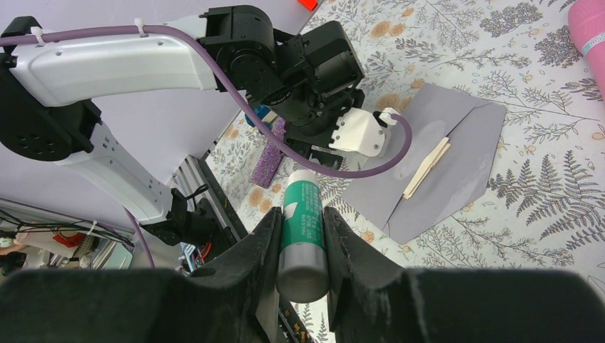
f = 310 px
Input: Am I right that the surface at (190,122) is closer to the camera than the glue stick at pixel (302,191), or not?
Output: No.
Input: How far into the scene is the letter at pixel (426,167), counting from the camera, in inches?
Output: 16.3 inches.
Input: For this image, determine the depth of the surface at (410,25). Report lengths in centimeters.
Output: 54.3 centimeters.
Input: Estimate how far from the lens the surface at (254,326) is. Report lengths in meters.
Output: 0.070 meters.
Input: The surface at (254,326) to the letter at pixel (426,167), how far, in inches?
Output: 15.3 inches.
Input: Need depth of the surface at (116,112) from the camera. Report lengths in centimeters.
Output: 73.2 centimeters.
